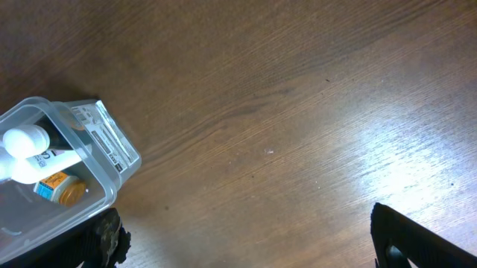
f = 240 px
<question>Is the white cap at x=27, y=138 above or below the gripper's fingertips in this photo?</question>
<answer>Above.</answer>
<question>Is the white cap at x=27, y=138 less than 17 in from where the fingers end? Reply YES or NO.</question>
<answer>YES.</answer>
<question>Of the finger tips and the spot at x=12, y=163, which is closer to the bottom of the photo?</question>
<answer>The finger tips.</answer>
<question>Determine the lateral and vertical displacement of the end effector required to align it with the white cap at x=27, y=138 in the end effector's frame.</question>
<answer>Left: 7.7 in, down: 1.0 in.</answer>
